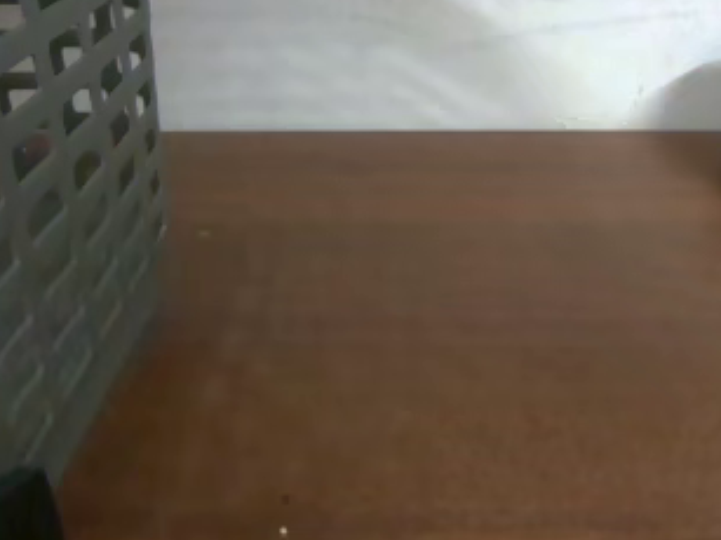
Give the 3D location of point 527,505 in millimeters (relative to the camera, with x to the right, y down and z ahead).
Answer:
(68, 96, 309)

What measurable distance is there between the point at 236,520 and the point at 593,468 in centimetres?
14.9

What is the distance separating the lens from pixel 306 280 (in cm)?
45.6

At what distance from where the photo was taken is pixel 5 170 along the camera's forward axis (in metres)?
0.252

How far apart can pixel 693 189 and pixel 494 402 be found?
10.40 inches

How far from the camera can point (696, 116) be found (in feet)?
1.952

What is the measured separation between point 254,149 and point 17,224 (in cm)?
36.3

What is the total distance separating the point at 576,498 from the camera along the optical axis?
0.309 metres

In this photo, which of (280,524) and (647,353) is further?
(647,353)

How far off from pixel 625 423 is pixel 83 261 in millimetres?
244

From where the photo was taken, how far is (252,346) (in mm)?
409

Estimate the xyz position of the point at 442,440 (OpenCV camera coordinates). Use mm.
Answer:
(37, 76, 342)

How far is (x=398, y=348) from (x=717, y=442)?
16.0 centimetres

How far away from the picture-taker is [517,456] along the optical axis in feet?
1.084

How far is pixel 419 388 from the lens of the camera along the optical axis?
0.371 m

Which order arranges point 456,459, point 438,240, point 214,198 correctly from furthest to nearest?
point 214,198 → point 438,240 → point 456,459

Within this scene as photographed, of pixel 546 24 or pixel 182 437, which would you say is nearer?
pixel 182 437

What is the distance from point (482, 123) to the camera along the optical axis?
0.625m

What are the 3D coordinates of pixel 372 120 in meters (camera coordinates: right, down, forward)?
(0.011, -0.125, 0.639)

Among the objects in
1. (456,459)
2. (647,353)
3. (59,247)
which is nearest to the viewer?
(59,247)

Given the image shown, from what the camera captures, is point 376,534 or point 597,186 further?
point 597,186

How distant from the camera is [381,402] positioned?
0.366 metres

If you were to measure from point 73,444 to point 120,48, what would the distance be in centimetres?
16.6
